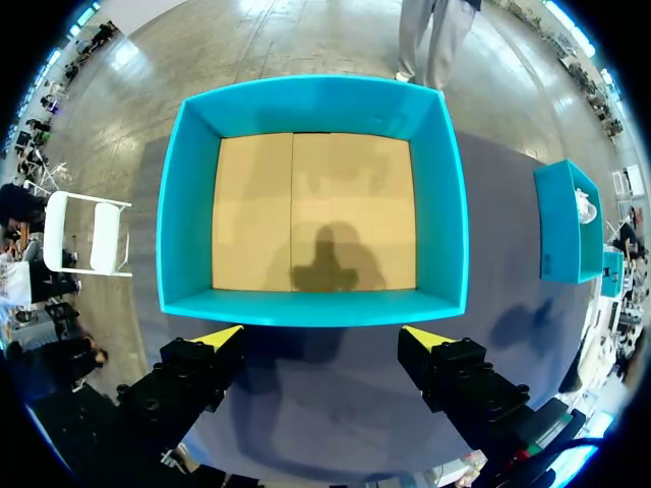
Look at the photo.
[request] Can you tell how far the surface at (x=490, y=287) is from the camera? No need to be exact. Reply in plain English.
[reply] The camera is 348 millimetres from the surface at (x=490, y=287).
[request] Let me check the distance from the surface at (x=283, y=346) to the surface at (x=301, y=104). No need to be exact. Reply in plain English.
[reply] I get 393 millimetres.
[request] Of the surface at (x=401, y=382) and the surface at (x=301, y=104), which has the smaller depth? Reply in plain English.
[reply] The surface at (x=301, y=104) is closer to the camera.
